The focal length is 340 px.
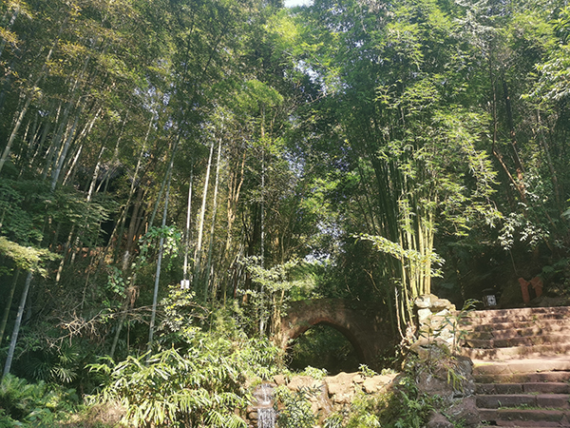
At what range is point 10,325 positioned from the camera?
4156mm

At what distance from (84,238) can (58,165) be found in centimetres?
108

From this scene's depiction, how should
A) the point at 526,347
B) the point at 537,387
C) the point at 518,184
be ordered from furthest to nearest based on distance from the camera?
the point at 518,184 → the point at 526,347 → the point at 537,387

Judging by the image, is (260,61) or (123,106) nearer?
(123,106)

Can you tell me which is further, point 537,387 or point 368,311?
point 368,311

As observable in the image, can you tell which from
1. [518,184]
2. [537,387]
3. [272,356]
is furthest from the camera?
[518,184]

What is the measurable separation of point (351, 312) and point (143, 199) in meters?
5.68

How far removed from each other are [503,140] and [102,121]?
8431 mm

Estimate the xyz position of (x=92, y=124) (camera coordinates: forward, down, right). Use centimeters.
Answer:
(556, -149, -319)

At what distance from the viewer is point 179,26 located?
550 centimetres

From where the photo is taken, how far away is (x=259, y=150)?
7035 millimetres

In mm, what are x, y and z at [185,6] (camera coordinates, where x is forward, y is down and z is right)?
(5480, -3395, -1624)

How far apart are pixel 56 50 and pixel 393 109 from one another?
489cm

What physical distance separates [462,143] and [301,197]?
134 inches

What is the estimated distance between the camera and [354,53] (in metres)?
5.55

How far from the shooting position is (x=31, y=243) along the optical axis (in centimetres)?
389

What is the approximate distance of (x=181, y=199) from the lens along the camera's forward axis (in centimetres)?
880

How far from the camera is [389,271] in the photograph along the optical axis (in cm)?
600

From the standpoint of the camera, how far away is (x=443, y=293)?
10.1 metres

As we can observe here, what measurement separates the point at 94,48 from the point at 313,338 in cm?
934

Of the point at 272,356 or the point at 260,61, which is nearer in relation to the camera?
the point at 272,356

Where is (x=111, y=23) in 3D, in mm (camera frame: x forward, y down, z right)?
(4875, -2771, -2522)

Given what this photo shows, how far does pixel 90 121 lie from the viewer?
545cm
